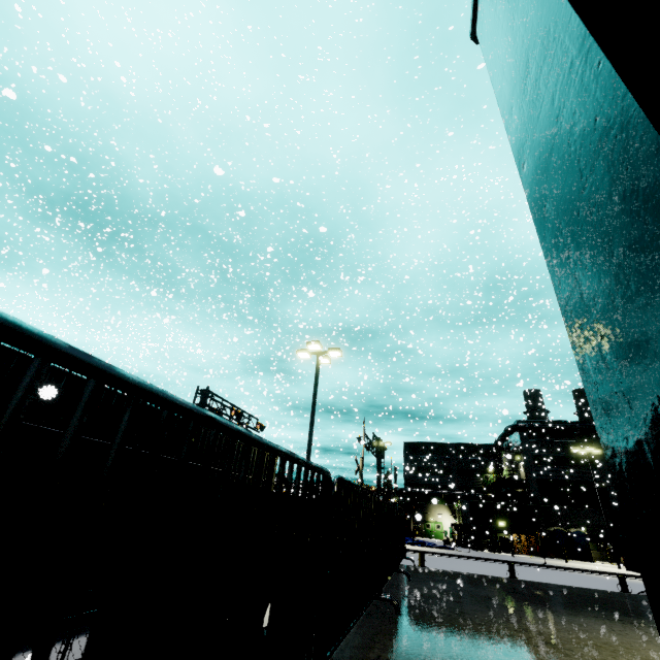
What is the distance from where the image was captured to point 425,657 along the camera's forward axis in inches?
85.0

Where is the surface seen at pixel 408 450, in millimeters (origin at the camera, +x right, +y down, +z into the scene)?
(14486, 22060, 60594)

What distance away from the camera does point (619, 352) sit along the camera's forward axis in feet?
3.92

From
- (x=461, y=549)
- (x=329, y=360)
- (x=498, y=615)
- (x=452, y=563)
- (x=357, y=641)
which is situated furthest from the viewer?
(x=461, y=549)

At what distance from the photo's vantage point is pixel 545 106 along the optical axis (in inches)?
67.3

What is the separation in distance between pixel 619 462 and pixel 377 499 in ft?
8.62

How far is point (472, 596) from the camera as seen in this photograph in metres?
4.15

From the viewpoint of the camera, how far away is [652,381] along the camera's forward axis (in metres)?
1.03

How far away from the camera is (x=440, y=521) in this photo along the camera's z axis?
54031 millimetres

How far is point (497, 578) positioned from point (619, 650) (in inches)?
149

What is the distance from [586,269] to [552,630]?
3.54m

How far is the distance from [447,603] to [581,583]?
24633 millimetres

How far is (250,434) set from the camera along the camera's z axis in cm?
103

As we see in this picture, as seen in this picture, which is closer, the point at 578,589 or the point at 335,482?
the point at 335,482

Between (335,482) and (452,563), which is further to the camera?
(452,563)

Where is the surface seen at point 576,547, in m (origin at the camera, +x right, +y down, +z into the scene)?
(26.03, 22.88, 34.78)

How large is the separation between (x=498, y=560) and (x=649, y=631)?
1202 inches

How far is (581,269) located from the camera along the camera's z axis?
56.6 inches

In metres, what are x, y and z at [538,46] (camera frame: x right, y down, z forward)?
(1.10, -1.49, 1.74)

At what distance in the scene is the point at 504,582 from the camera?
5500mm

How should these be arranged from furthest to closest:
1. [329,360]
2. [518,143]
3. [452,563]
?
[452,563], [329,360], [518,143]

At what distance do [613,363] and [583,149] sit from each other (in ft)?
2.88

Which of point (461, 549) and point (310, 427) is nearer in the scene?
point (310, 427)
